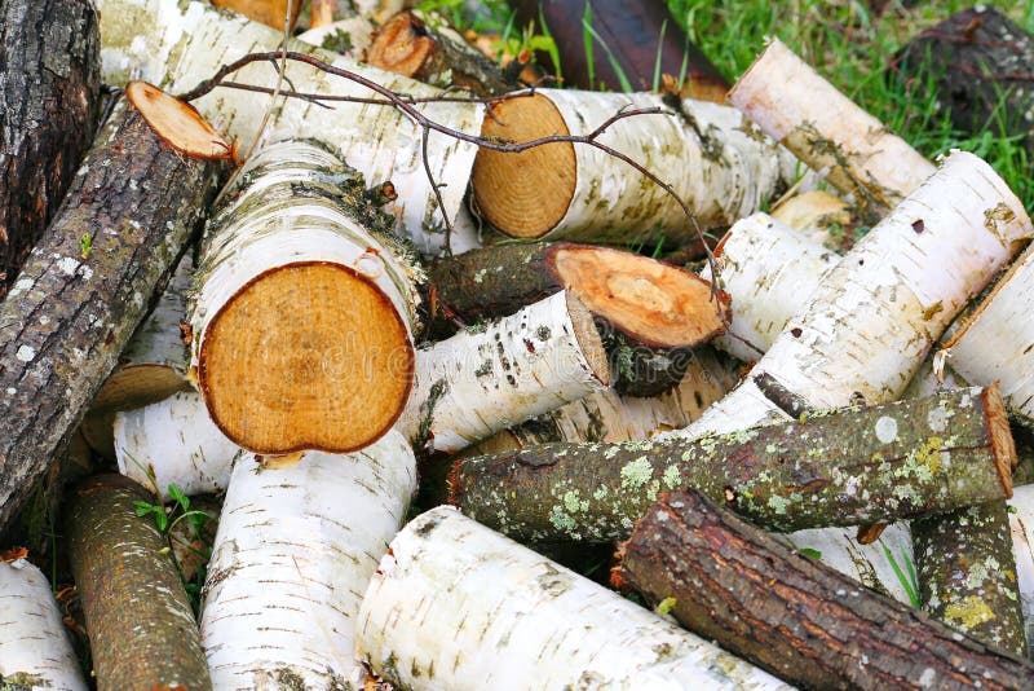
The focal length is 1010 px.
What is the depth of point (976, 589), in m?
2.205
